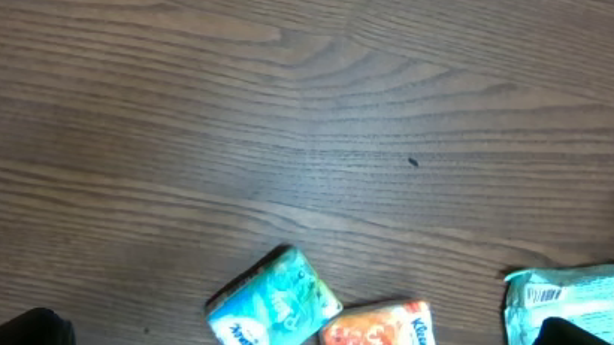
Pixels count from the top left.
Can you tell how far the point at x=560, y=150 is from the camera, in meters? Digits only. 0.382
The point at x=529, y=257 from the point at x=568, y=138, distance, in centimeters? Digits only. 9.9
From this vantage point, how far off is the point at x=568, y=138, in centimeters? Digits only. 38.3
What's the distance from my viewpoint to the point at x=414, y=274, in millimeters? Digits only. 357
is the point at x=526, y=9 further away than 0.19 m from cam Yes
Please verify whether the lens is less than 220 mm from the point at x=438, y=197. No
